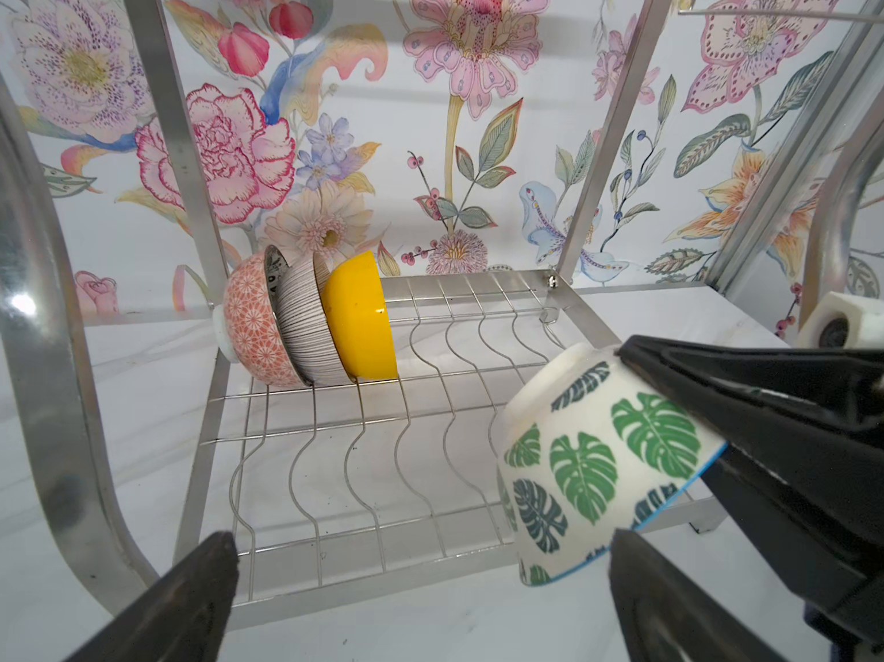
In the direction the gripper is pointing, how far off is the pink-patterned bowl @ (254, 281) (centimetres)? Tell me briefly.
The pink-patterned bowl @ (254, 281): 20.5 cm.
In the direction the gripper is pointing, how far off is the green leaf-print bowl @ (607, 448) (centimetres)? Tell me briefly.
The green leaf-print bowl @ (607, 448): 3.2 cm.
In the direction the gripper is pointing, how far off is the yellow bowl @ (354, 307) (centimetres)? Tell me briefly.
The yellow bowl @ (354, 307): 21.2 cm.
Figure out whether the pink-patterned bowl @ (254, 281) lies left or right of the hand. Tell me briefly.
Looks like left.
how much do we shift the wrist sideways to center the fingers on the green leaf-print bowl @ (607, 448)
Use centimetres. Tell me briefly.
Looks like 5.8 cm to the right.
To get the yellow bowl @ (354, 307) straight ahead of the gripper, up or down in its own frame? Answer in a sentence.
The gripper should go down.
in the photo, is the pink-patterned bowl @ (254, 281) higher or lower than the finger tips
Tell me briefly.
The pink-patterned bowl @ (254, 281) is higher in the photo.
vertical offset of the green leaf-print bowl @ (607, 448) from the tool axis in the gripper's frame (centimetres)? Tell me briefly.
0.3 cm up relative to the gripper axis.
